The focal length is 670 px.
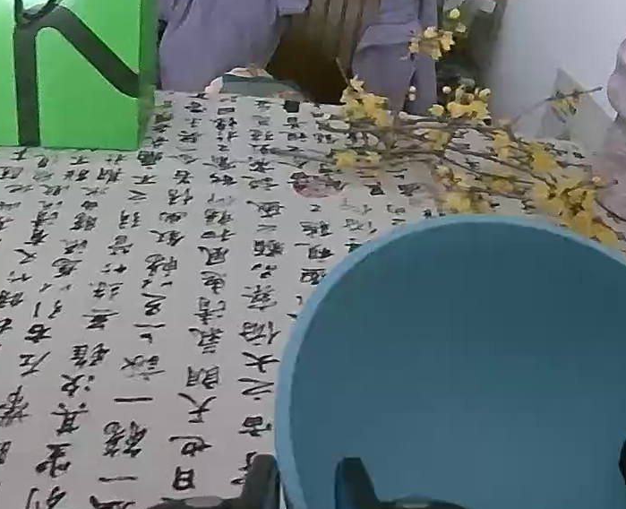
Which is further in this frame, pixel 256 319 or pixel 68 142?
pixel 68 142

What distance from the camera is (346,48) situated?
1.221 meters

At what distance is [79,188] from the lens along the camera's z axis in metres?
0.545

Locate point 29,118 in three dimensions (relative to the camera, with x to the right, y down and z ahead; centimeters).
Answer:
(-26.5, -13.1, 58.1)

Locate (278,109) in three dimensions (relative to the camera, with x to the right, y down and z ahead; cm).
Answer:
(-3.7, -15.8, 72.2)

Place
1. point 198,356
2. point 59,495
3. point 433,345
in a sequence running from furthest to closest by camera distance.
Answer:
point 198,356
point 59,495
point 433,345

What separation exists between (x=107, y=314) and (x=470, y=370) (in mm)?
277

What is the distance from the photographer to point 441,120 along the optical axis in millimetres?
624

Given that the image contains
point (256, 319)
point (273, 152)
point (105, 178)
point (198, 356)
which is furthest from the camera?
point (273, 152)

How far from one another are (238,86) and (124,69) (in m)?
0.510

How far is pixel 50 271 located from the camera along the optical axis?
456mm

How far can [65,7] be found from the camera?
0.527 m

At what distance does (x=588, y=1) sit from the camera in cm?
153.2

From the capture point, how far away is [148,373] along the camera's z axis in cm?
39.2

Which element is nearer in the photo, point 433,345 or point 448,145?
point 433,345

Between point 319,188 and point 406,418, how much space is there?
0.393 metres

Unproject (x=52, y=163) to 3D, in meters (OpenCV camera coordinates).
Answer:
(-0.237, -0.086, 0.577)

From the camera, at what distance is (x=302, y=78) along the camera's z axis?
1.262m

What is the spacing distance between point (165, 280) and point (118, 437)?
14.1 centimetres

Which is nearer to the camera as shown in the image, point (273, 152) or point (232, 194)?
point (232, 194)

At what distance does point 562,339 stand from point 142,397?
0.247m

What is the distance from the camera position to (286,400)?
0.158 meters

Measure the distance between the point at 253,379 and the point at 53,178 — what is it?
11.26 inches
